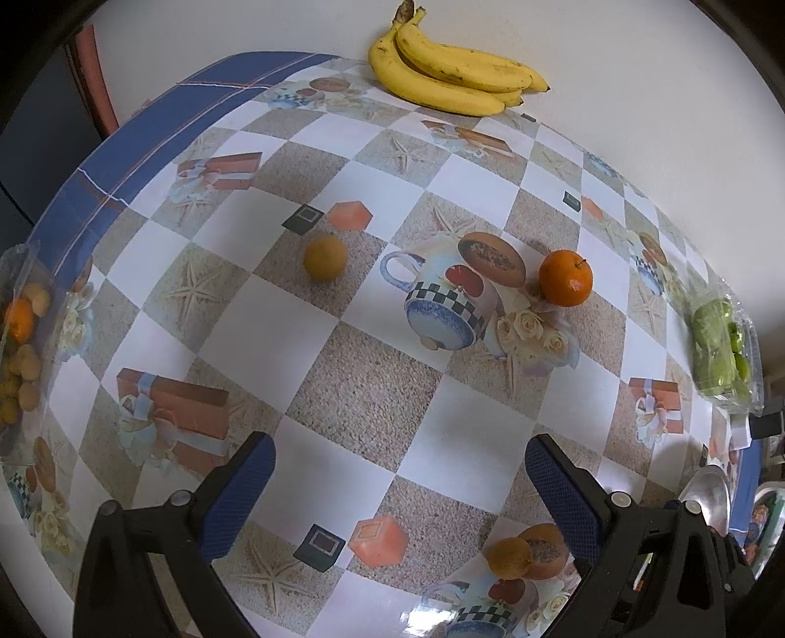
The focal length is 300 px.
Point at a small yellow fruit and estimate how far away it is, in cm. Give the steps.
Location: (325, 256)
Edge pixels: (302, 258), (348, 258)
Size in the image = 348 - 302 = 46 px
Actual size ≈ 2.6 cm
Distance from the camera = focal length × actual size / size in the image = 300 × 2.6 / 46 = 17.0 cm
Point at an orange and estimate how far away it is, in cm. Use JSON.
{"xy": [565, 278], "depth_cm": 17.0}
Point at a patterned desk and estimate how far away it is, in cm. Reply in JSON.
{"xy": [314, 319], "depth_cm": 16.9}
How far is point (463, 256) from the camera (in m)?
0.196
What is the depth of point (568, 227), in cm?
22.3
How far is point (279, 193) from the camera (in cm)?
19.3
